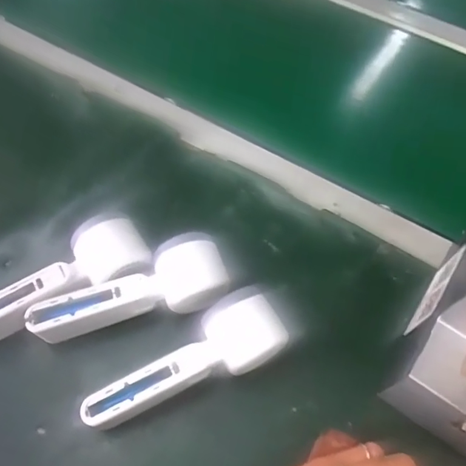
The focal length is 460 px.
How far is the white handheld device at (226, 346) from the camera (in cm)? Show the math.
Opposite edges: (95, 428), (270, 303)
Actual size ≈ 17.1 cm
Size in pixels = √((270 − 95)² + (428 − 303)²) = 215 px
Depth = focal length × actual size / size in pixels = 460 × 17.1 / 215 = 36.6 cm
